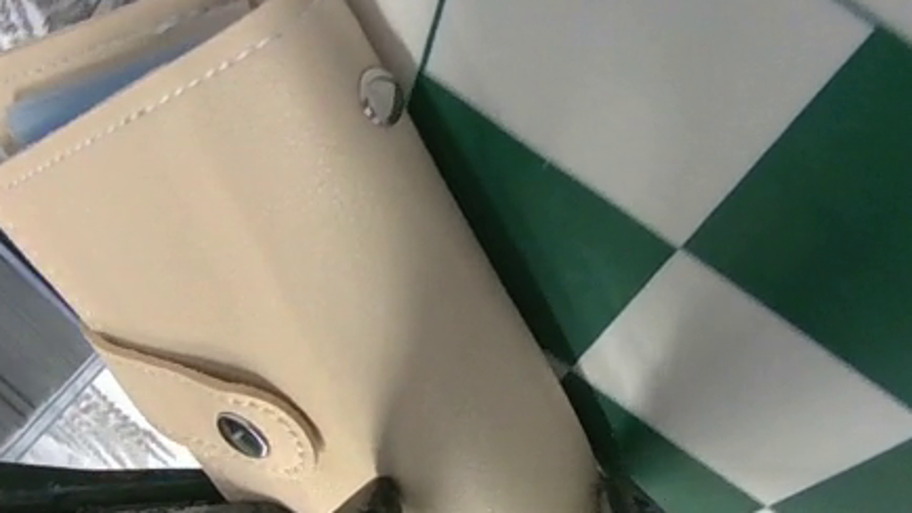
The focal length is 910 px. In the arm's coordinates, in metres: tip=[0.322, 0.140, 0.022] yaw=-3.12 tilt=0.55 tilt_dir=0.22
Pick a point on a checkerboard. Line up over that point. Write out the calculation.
Checkerboard: pixel (900, 135)
Where the gripper would land: (499, 488)
Gap right in the image ~ 0.035 m
Gap up in the image ~ 0.077 m
Image right, in the arm's axes = (cos(yaw), sin(yaw)) = (cos(-3.12), sin(-3.12)) = (-1.000, -0.022)
Image up, in the arm's axes = (-sin(yaw), cos(yaw)) = (0.022, -1.000)
Move = gap right * image right + gap up * image up = 0.035 * (-1.000, -0.022) + 0.077 * (0.022, -1.000) = (-0.033, -0.078) m
Goal = tip + move = (0.322, 0.140) + (-0.033, -0.078) = (0.289, 0.062) m
Length of the move = sqrt((-0.033)**2 + (-0.078)**2) = 0.085 m
Lined up before moving (within 0.02 m)? 0.085 >= 0.02, so no
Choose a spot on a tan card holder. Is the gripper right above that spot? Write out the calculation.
Tan card holder: pixel (232, 217)
Where the gripper would land: (499, 488)
Gap right in the image ~ -0.034 m
Gap up in the image ~ 0.052 m
Image right, in the arm's axes = (cos(yaw), sin(yaw)) = (cos(-3.12), sin(-3.12)) = (-1.000, -0.022)
Image up, in the arm's axes = (-sin(yaw), cos(yaw)) = (0.022, -1.000)
Move = gap right * image right + gap up * image up = -0.034 * (-1.000, -0.022) + 0.052 * (0.022, -1.000) = (0.035, -0.051) m
Goal = tip + move = (0.322, 0.140) + (0.035, -0.051) = (0.357, 0.089) m
Length of the move = sqrt(0.035**2 + (-0.051)**2) = 0.062 m
Lined up (within 0.02 m)? 0.062 >= 0.02, so no
